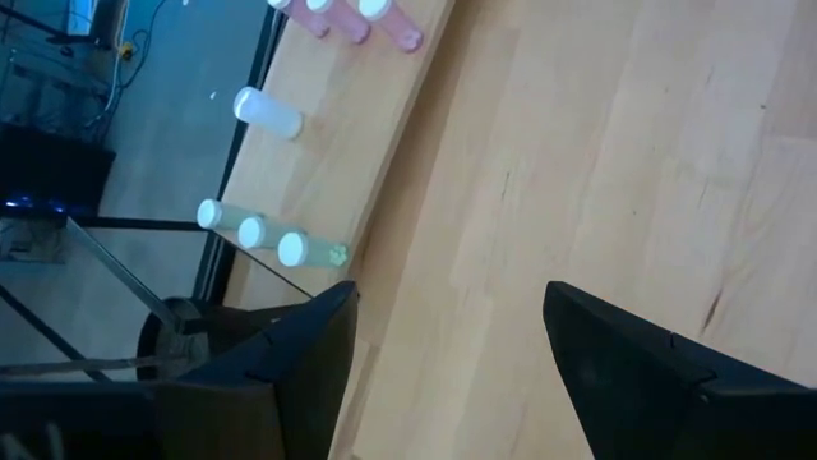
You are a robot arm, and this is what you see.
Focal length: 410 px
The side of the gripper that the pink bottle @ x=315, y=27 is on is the left.
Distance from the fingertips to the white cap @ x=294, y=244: 23.8 cm.
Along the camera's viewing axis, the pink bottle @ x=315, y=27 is 42.1 cm out.
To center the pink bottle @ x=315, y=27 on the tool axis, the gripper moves 11.0 cm left and 11.0 cm up.
